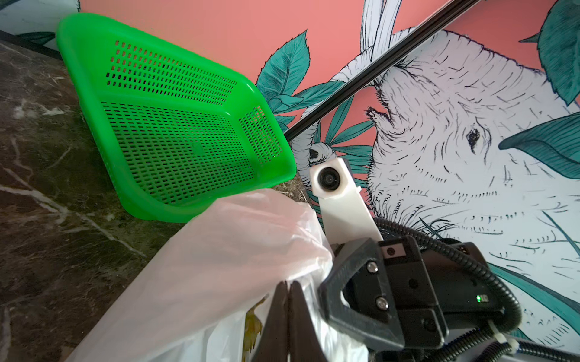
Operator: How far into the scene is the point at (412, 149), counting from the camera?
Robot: Depth: 0.617 m.
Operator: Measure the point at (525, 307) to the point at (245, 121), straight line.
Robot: They're about 0.793 m apart.
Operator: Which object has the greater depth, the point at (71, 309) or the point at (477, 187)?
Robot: The point at (477, 187) is the more distant one.
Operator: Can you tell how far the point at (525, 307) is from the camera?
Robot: It's 0.474 m away.
